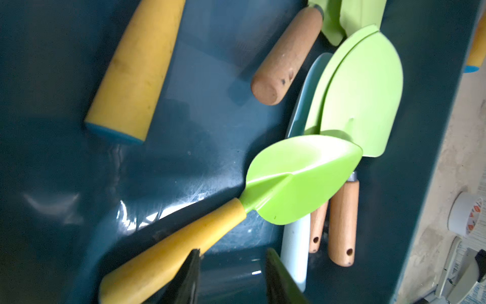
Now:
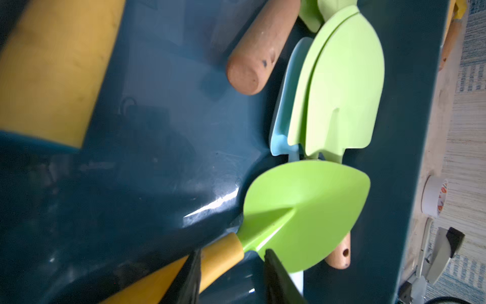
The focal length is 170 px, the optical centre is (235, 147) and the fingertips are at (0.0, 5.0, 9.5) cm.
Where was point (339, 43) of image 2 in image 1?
[356, 60]
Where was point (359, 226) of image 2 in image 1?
[365, 230]
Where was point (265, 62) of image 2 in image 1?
[284, 81]
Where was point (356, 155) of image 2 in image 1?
[370, 164]
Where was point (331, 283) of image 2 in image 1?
[333, 279]
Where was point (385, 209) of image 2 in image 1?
[393, 215]
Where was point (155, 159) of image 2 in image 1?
[188, 152]
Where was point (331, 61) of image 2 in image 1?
[347, 77]
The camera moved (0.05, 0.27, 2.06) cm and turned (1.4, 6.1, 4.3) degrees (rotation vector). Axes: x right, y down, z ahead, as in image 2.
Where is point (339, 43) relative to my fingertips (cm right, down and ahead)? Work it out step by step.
Same point in image 1: (356, 60)
Lens distortion: small
Without the rotation = (356, 60) rotated by (-1.4, -6.1, -4.3) degrees = (323, 63)
Shift in y = 63 − 43 = 20 px
Pixels from centre = 63 − 147 = -84 px
Depth = (focal length × move down − pixels from centre × move ahead) / shift = (170 × 0.27 − (-84) × 2.06) / 20 = (45.9 − (-173.04)) / 20 = 218.94 / 20 = 10.9 cm
Right of the camera ≈ 6.7 cm
Down from the camera ≈ -6.3 cm
From the fingertips = (right, down, depth) − fingertips = (6.7, -6.3, 10.9) − (0.0, 5.0, 9.5) = (6.7, -11.3, 1.4) cm
Between the fingers? no
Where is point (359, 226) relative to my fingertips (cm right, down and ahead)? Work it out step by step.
Same point in image 1: (365, 230)
Lens distortion: small
Without the rotation = (365, 230) rotated by (-1.4, -6.1, -4.3) degrees = (345, 220)
Shift in x = 345 − 359 = -14 px
Pixels from centre = 345 − 235 = 110 px
Depth = (focal length × move right − pixels from centre × move ahead) / shift = (170 × 0.05 − 110 × 2.06) / (-14) = (8.5 − 226.6) / (-14) = -218.1 / (-14) = 15.6 cm
Right of the camera ≈ 11.4 cm
Down from the camera ≈ 6.8 cm
From the fingertips = (right, down, depth) − fingertips = (11.4, 6.8, 15.6) − (0.0, 5.0, 9.5) = (11.4, 1.8, 6.1) cm
Between the fingers? no
